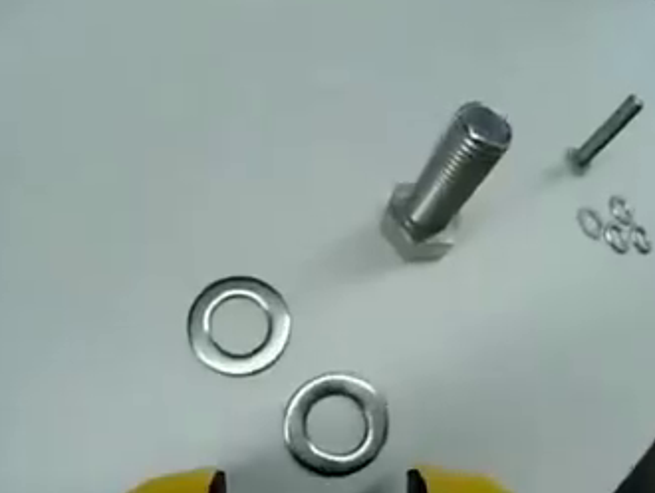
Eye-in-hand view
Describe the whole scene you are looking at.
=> A large hex bolt stands on its head on a pale, plain surface, with two flat metal washers in front of it. Off to the right are a smaller bolt and a cluster of small metal rings. Two yellow gripper tips show at the bottom edge, and something dark is partly visible in the bottom right corner.
What's the camera depth reading for the threaded stud at [451, 179]? Report lengths in cm. Reply in plain English.
=> About 13.0cm from the camera.
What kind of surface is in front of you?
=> A plain, pale white or grey surface.
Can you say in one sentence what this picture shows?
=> It shows metal bolts and ring-shaped washers laid out on a plain pale surface, with yellow gripper tips at the bottom edge.
